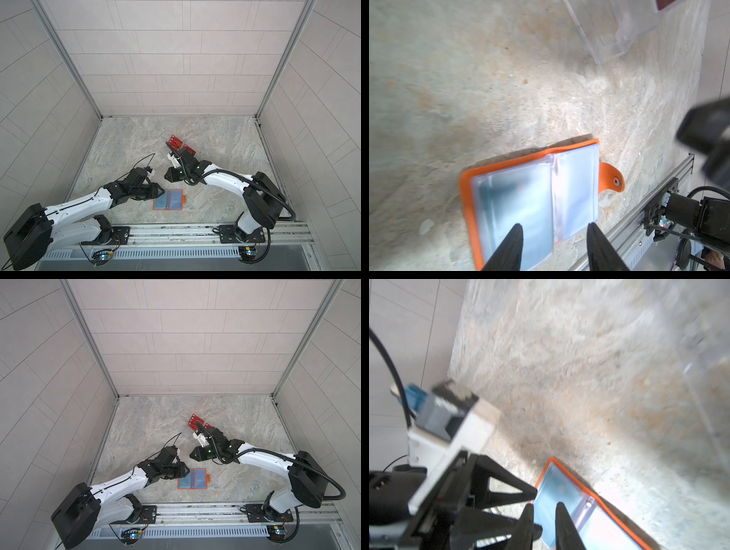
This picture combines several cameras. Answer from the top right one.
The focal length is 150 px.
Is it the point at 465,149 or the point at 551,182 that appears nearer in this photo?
the point at 465,149

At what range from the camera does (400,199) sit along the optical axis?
0.090 m

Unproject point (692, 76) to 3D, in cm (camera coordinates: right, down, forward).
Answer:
(41.0, -15.7, 42.8)

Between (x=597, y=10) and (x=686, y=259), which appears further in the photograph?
(x=686, y=259)

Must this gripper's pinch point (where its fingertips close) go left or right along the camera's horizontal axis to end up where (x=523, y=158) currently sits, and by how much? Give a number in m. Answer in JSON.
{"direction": "left", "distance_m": 0.024}

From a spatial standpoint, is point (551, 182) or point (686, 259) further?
point (686, 259)

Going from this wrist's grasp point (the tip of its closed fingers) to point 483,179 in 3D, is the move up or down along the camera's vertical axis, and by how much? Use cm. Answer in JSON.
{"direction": "up", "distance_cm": 2.7}

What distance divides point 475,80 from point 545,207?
0.111m

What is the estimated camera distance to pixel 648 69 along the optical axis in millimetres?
261

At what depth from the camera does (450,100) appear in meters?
0.101

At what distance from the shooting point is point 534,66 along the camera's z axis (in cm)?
13.3

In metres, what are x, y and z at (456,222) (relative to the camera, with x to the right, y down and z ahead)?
(-0.066, 0.058, 0.108)

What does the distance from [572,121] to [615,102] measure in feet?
0.288

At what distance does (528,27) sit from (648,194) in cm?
37.3

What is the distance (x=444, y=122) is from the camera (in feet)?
0.328

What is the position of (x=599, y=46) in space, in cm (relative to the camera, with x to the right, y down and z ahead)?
(5.8, -9.5, 17.7)

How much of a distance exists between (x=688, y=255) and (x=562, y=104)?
2.736ft

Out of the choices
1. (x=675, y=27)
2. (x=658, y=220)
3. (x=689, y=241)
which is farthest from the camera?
(x=689, y=241)

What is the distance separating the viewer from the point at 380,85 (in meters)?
0.083

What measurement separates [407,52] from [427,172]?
0.212 feet

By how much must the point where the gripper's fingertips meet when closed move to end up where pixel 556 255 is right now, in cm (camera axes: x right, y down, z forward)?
(0.6, 7.7, 8.1)

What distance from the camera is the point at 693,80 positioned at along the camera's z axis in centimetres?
43.7

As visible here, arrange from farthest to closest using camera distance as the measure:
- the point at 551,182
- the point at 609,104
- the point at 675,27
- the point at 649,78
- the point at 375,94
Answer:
1. the point at 675,27
2. the point at 649,78
3. the point at 609,104
4. the point at 551,182
5. the point at 375,94

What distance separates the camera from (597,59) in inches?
7.01

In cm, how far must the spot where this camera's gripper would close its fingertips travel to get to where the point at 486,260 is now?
6.8

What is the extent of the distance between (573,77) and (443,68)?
111 mm

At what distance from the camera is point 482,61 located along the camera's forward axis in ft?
0.359
